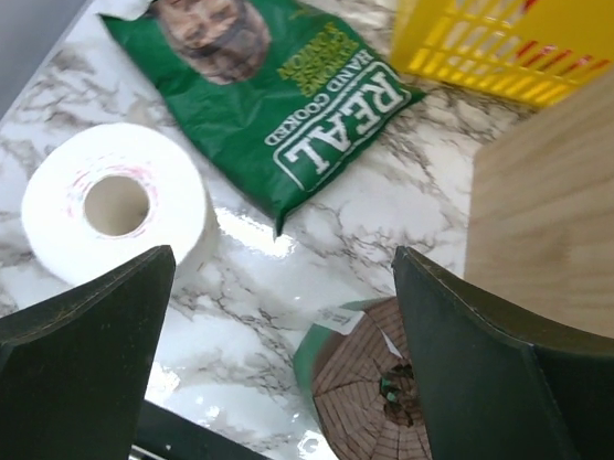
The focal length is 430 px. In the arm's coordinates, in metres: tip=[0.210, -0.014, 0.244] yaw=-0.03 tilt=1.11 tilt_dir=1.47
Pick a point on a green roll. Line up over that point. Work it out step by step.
Green roll: pixel (358, 376)
Spot straight below the gripper: (252, 287)
Gap right in the picture ≈ 0.061 m
Gap up in the picture ≈ -0.059 m
Picture right, in the arm's axes = (cos(yaw), sin(yaw)) = (cos(-0.03), sin(-0.03)) = (1.000, -0.030)
Picture up, in the arm's axes = (-sin(yaw), cos(yaw)) = (0.030, 1.000)
Move = gap right × picture right + gap up × picture up = 0.061 × (1.000, -0.030) + (-0.059) × (0.030, 1.000) = (0.059, -0.061) m
Target = tip + move = (0.210, -0.014) + (0.059, -0.061) = (0.269, -0.075) m
Distance to move = √(0.059² + (-0.061)²) = 0.085 m
Already lined up (within 0.02 m)? 0.085 ≥ 0.02, so no
